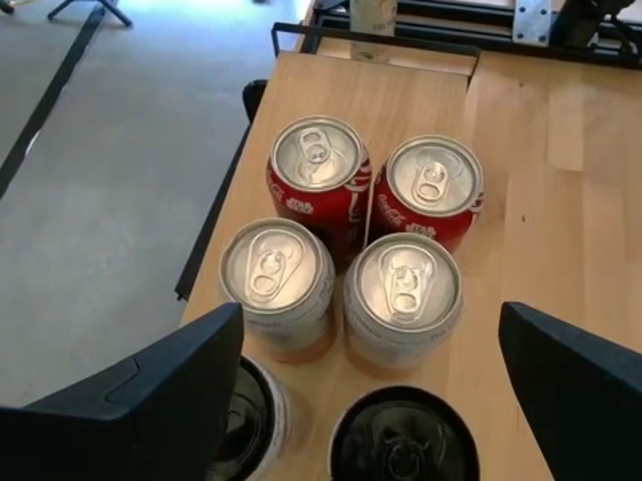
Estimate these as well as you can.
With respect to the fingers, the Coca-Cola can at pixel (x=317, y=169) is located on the left.
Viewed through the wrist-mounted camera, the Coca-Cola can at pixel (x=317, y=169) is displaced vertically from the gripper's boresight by 1.2cm up.
